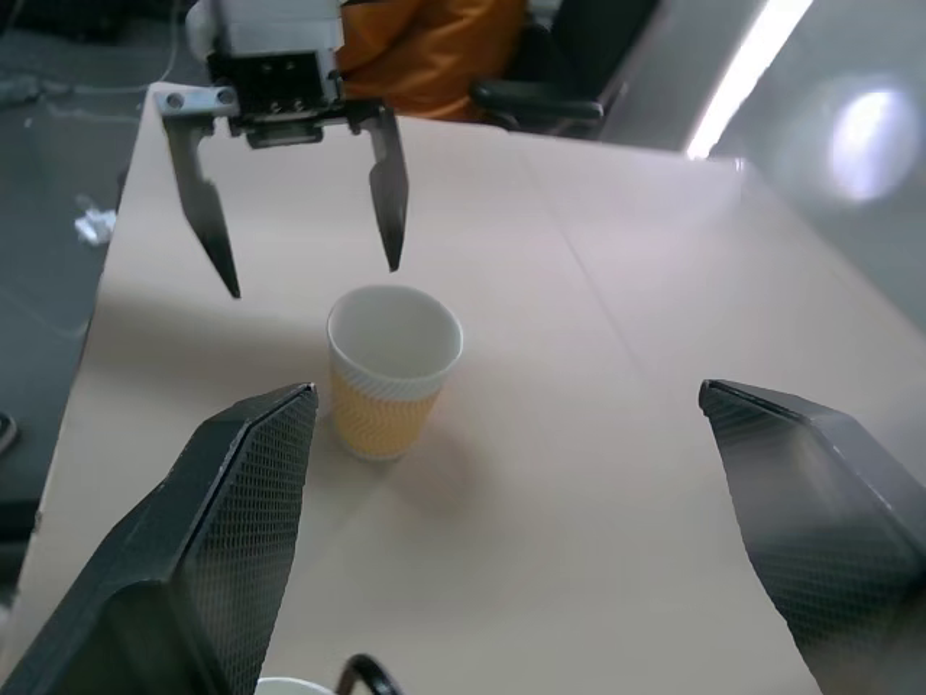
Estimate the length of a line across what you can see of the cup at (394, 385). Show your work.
Physical size: about 10.5 cm
Edges: (394, 285), (394, 458)
Size in the image = 458 - 285 = 173 px
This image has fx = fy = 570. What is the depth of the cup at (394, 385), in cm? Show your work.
Distance from the camera = focal length * physical size / size in the image = 570 * 10.5 / 173 = 34.6 cm
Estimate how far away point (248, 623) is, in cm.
7.1
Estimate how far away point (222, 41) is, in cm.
22.5
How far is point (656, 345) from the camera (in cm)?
50.5
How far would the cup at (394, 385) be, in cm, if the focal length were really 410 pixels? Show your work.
Distance from the camera = focal length * physical size / size in the image = 410 * 10.5 / 173 = 24.9 cm
